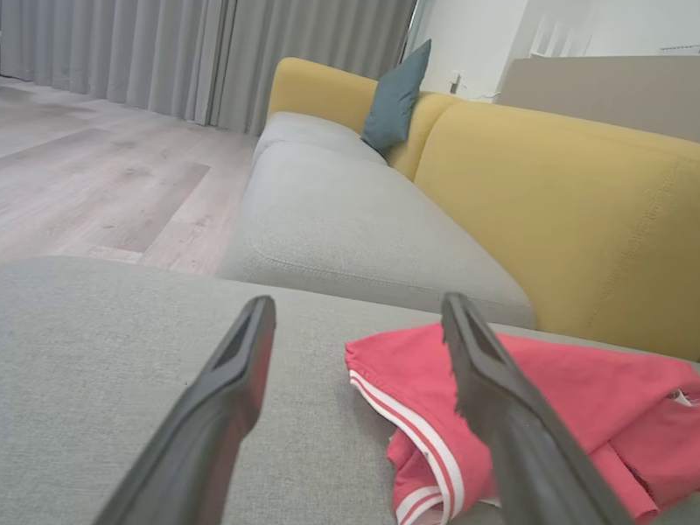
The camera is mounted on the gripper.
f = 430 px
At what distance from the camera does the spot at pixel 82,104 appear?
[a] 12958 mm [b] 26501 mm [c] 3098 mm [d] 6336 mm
c

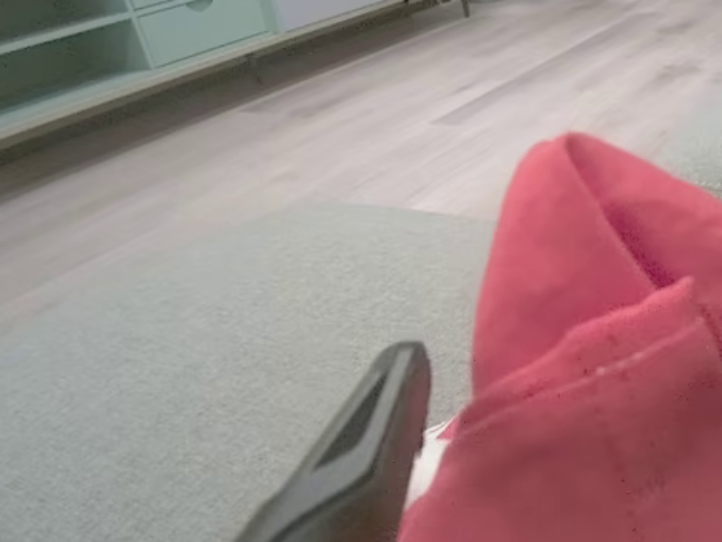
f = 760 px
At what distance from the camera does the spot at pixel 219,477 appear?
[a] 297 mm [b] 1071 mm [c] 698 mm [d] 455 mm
a

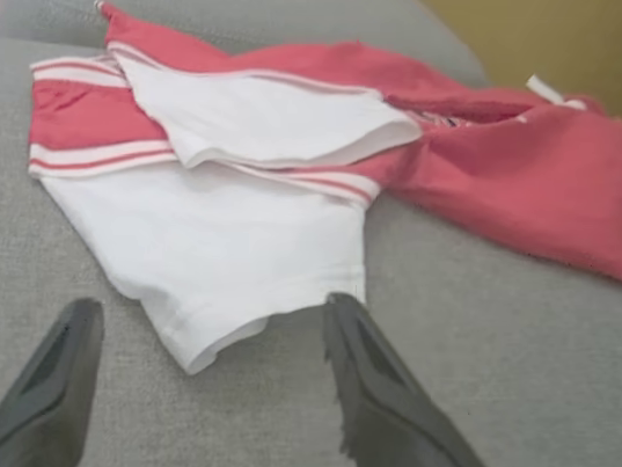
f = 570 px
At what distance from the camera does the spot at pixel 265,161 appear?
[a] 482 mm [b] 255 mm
b

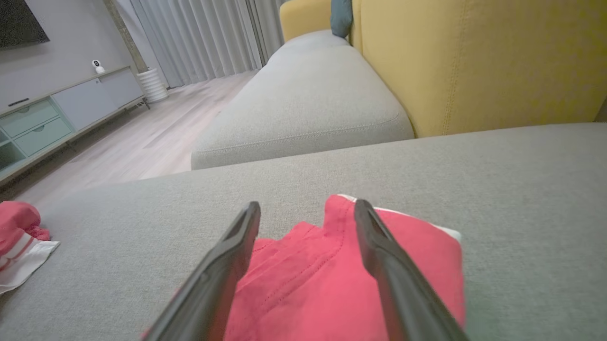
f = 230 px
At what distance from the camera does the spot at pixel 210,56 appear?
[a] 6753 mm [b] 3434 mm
b

